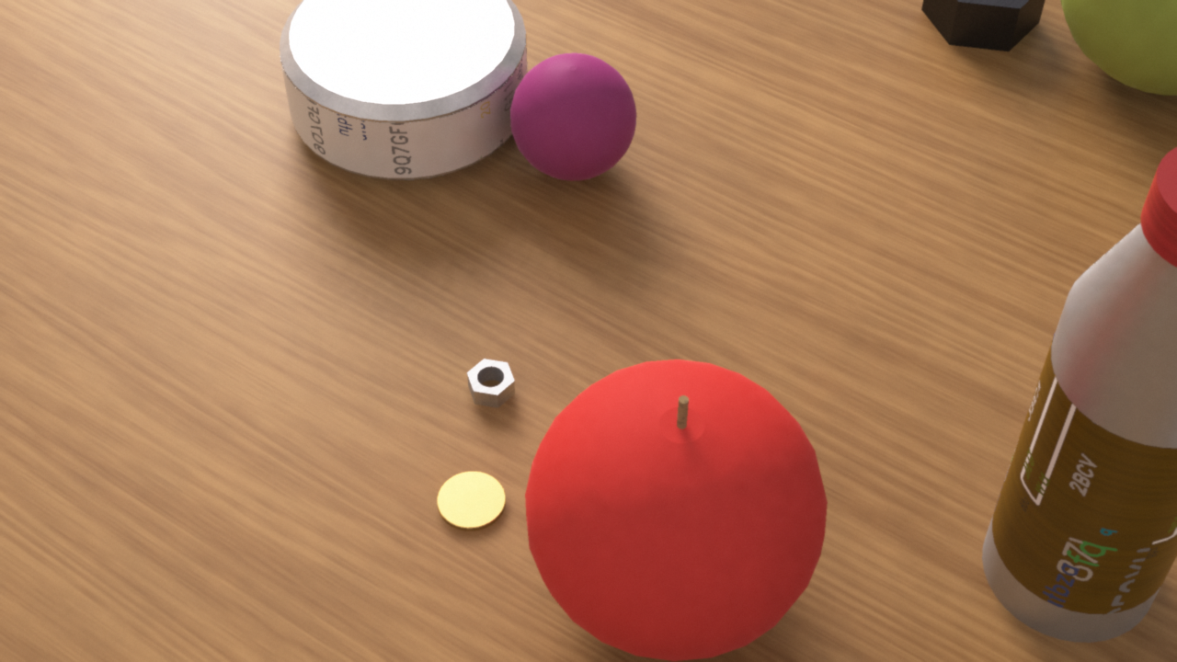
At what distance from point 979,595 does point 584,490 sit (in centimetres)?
12.8

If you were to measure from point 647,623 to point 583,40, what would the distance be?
0.278 meters

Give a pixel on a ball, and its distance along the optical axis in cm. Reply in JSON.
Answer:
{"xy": [573, 117], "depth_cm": 52.7}

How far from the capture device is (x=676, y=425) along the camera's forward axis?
15.69 inches

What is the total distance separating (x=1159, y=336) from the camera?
357mm

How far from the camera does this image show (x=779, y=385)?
500 millimetres

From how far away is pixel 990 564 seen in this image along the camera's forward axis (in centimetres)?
45.0

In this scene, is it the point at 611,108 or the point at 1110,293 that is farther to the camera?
the point at 611,108

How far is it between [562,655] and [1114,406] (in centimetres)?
16.1

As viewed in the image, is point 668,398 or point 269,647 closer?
point 668,398

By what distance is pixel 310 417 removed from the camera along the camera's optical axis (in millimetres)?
491

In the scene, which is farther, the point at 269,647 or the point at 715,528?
the point at 269,647

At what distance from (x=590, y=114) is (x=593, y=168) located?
20mm

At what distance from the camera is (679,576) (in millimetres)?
389

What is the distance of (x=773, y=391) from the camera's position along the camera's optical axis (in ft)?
1.635

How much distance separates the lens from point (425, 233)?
0.542 metres

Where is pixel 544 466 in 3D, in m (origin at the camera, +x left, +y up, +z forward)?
(0.011, -0.034, 0.411)

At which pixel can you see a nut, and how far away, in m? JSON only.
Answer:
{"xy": [489, 373], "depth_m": 0.499}

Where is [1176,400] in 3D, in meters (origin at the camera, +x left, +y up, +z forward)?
(-0.132, -0.016, 0.362)
